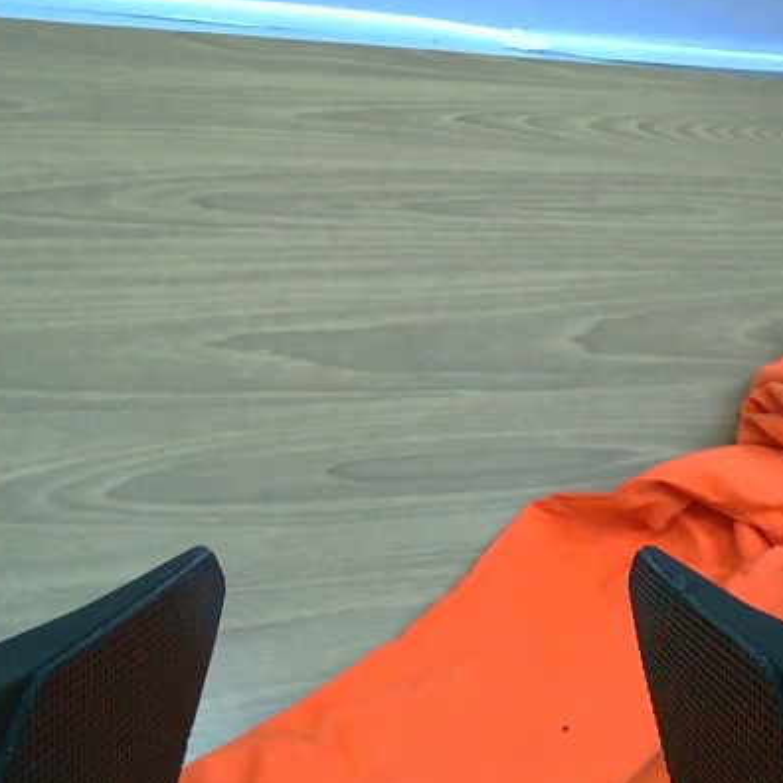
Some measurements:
Is the orange cloth at (473, 782) at a distance of less than 30 centimetres from the tips of the gripper fingers? Return a boolean. true
